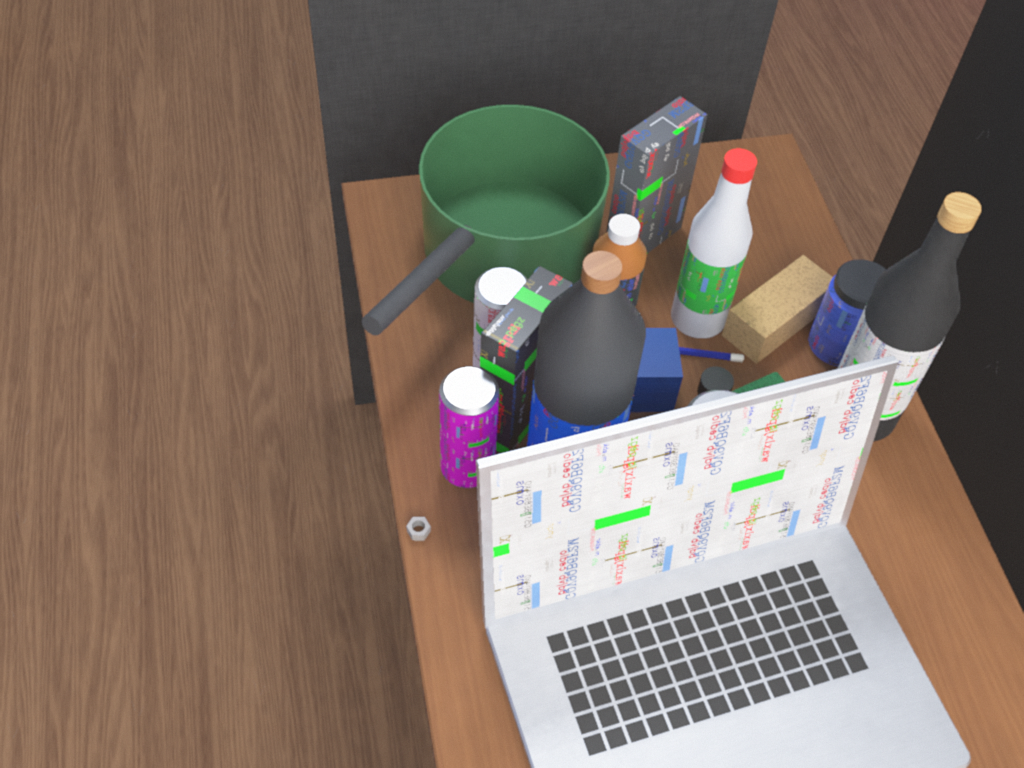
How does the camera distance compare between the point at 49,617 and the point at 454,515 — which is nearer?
the point at 454,515

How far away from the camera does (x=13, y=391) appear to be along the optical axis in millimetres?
1987

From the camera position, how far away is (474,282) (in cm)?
125.4

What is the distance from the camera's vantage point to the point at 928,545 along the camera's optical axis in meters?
1.133

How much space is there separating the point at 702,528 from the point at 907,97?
1.774 meters

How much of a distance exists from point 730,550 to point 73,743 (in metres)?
1.044

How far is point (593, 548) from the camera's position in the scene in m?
1.019

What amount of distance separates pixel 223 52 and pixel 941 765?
2.070 m

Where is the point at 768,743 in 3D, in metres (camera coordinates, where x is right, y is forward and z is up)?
(0.217, 1.002, -0.304)

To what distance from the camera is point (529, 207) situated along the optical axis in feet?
4.476

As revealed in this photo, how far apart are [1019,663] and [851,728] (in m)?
0.180

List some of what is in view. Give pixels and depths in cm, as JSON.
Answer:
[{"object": "laptop", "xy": [704, 591], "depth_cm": 108.0}, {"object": "box", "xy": [658, 170], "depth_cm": 122.1}]

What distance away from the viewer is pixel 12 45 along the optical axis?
98.23 inches

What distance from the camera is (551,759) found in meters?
0.986

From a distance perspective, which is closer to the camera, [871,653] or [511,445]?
[871,653]

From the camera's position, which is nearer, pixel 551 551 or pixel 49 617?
pixel 551 551

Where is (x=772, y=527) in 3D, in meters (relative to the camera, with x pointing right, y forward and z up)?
(0.239, 1.088, -0.132)

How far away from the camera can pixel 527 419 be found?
1161 millimetres
